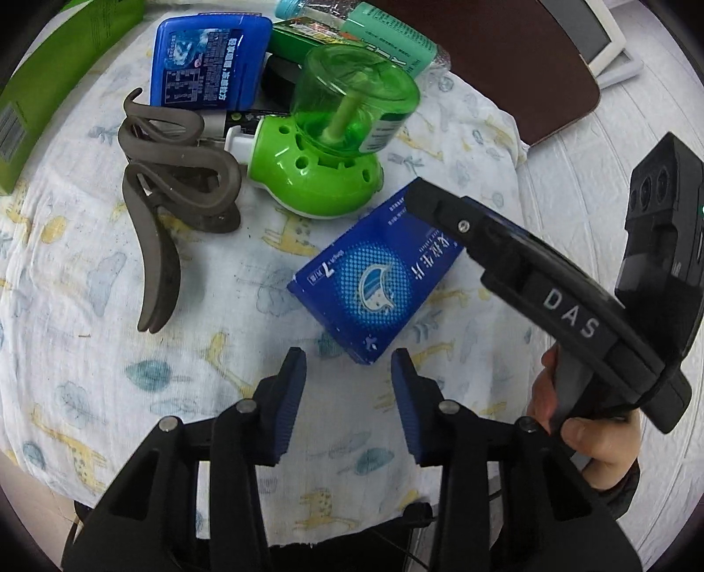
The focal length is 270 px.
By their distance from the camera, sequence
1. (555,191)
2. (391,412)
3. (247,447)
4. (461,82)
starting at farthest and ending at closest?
1. (555,191)
2. (461,82)
3. (391,412)
4. (247,447)

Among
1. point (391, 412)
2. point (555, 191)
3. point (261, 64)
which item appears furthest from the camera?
point (555, 191)

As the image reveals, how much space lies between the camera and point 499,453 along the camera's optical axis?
0.203 ft

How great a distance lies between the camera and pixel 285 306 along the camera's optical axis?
0.415 feet

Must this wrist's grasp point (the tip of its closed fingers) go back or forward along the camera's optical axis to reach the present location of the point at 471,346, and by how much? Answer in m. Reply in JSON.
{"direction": "forward", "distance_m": 0.048}

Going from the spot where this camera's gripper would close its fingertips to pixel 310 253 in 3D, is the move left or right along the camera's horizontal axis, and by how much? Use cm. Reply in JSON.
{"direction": "left", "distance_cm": 2.2}

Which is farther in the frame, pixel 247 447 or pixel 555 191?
pixel 555 191

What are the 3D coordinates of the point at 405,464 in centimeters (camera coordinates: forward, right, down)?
(14.1, 3.2, 11.0)

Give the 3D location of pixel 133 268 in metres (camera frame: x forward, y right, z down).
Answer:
(0.094, -0.102, -0.009)

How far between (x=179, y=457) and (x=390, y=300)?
11.1cm

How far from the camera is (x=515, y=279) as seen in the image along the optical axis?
69mm

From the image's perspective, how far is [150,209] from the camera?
75 mm

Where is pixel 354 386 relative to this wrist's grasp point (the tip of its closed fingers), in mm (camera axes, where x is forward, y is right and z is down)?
(5, 1, 16)

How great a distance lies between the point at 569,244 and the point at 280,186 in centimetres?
33.8

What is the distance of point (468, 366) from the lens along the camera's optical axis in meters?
0.175

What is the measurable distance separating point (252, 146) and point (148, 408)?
0.126m

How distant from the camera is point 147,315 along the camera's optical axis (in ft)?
0.249

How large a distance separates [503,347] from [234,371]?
7.80 inches

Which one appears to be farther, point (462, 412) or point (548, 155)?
point (548, 155)

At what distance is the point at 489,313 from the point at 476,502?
0.173 meters

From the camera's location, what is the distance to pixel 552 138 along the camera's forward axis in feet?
0.868

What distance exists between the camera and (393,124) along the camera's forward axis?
0.079 meters

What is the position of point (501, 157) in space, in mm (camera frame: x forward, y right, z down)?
(255, 173, -153)

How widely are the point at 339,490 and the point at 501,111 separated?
1.215 feet

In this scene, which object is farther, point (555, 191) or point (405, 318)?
point (555, 191)

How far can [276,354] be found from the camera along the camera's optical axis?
0.395ft

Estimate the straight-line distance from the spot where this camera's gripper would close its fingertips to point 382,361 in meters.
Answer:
0.022
